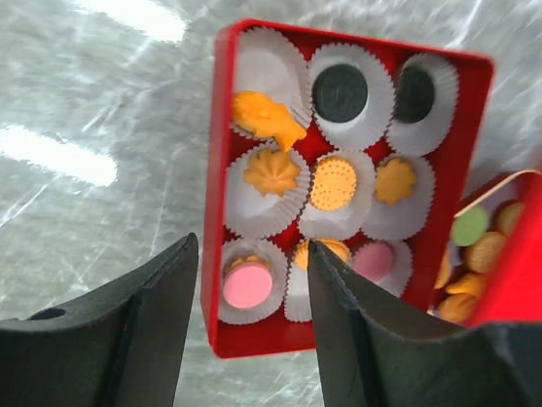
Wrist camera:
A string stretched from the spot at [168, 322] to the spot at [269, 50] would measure 8.8 in.
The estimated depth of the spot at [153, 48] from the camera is 10.5 in.
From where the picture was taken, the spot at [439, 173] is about 13.5 in away.
